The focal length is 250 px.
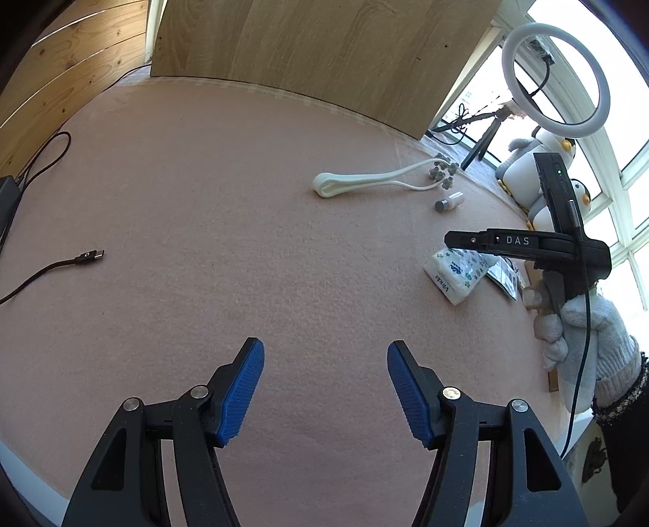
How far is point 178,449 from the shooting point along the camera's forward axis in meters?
0.046

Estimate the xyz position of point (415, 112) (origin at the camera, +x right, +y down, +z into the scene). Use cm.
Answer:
(16.7, -30.6, 37.1)

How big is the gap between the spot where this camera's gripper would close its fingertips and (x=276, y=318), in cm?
5.6

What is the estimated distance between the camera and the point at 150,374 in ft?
0.406

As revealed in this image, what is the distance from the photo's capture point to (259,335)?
0.164 m

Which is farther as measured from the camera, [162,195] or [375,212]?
[375,212]

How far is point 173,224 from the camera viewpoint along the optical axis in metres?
0.175

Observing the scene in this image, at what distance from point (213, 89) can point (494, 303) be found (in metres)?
0.525

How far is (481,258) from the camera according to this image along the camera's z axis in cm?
25.6

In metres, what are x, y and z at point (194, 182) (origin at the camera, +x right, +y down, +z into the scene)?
(-0.124, -0.088, 0.199)

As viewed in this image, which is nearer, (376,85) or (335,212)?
(335,212)

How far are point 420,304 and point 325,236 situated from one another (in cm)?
10.9

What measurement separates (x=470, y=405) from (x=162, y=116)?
399mm

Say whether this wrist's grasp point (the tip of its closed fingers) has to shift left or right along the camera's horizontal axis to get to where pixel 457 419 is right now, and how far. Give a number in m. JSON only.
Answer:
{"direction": "right", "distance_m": 0.040}

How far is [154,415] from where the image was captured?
2.37 inches

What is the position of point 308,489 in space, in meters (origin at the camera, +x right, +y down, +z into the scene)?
(-0.012, 0.145, 0.124)

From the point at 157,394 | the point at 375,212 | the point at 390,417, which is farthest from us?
the point at 375,212

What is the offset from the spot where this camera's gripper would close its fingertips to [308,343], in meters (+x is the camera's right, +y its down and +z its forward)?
(-0.012, 0.013, 0.043)

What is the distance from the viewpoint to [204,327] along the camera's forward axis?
152 mm

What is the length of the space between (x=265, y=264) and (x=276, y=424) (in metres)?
0.117

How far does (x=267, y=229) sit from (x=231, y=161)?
0.095 meters

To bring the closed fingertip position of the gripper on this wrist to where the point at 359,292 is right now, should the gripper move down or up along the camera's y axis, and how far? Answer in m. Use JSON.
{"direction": "up", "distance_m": 0.022}

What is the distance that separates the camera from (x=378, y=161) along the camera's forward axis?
31.6 cm

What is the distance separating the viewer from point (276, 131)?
10.74 inches

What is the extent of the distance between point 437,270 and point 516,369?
0.185 metres

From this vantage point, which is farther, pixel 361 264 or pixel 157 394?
pixel 361 264

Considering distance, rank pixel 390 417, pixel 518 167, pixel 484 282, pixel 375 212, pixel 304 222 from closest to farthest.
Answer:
pixel 390 417, pixel 304 222, pixel 375 212, pixel 484 282, pixel 518 167
